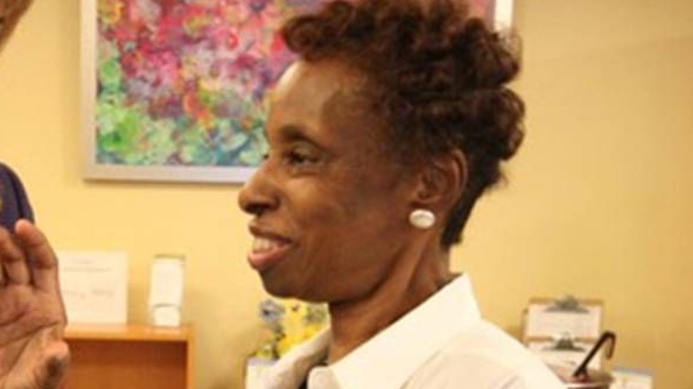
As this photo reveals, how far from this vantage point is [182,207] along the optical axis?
3.45 m

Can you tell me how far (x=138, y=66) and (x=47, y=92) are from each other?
0.35m

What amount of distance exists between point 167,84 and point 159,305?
2.55 feet

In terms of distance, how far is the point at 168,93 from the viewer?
336 centimetres

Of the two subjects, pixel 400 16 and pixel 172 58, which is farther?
pixel 172 58

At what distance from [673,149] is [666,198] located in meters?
0.18

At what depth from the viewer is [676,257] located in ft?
12.2

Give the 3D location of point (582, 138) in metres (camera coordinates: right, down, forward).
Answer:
(0.83, -0.19, 3.66)

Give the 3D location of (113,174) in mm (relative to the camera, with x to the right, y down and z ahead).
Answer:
(-826, -77, 3362)

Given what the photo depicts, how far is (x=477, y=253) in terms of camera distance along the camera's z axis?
3.63 meters

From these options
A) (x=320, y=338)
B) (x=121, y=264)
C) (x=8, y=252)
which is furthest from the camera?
(x=121, y=264)

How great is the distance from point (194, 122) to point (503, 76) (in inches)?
97.8

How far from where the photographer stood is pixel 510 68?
1.01 metres

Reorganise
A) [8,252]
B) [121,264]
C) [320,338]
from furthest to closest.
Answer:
[121,264], [320,338], [8,252]

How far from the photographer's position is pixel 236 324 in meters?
3.49

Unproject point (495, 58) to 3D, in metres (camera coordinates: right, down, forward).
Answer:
(0.14, -0.13, 0.99)

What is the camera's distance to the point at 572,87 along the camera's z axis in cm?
364

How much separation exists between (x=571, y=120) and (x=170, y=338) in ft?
5.37

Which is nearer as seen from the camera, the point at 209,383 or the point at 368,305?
the point at 368,305

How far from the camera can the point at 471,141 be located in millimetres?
975

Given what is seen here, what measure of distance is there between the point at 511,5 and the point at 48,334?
114 inches

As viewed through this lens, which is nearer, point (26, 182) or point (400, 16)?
point (400, 16)

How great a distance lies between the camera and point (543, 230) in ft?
12.0
